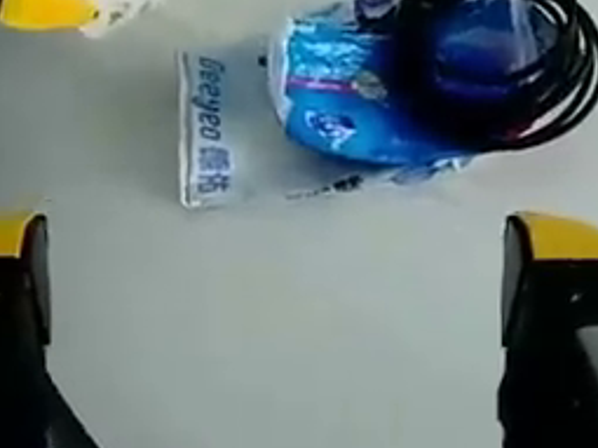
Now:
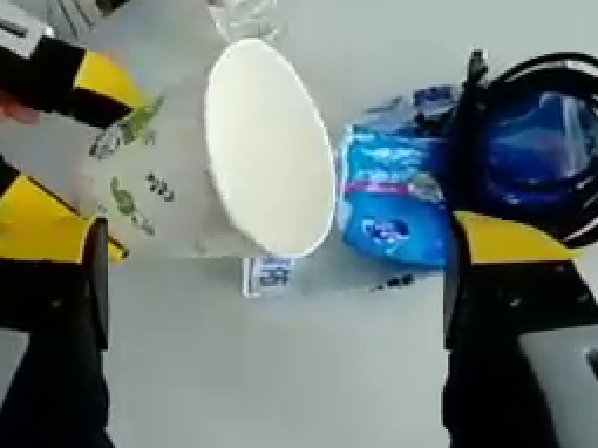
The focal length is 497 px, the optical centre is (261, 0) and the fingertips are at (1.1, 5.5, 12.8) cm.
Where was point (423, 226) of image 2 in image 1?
[369, 123]
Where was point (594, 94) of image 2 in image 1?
out of view
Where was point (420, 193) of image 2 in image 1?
[364, 91]
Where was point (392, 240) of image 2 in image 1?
[337, 133]
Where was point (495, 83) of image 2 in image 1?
out of view
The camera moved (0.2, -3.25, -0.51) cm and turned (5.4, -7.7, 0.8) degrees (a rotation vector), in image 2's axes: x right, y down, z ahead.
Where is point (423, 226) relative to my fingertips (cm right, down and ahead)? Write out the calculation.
Match in image 1: (369, 123)
Lens distortion: too large to triangulate
Depth: about 20.7 cm
Right of the camera: about 7.6 cm
Down from the camera: about 10.6 cm
Offset = (right, down, depth) - fingertips = (7.6, 10.6, 20.7) - (1.1, 5.5, 12.8) = (6.5, 5.1, 7.9) cm
Would closing now pinch that exact spot? no
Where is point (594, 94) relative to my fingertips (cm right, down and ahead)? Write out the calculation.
Match in image 1: out of view, so can't triangulate
Depth: about 20.0 cm
Right of the camera: about 16.3 cm
Down from the camera: about 4.6 cm
Offset = (right, down, depth) - fingertips = (16.3, 4.6, 20.0) - (1.1, 5.5, 12.8) = (15.2, -0.9, 7.2) cm
Would closing now pinch that exact spot? no
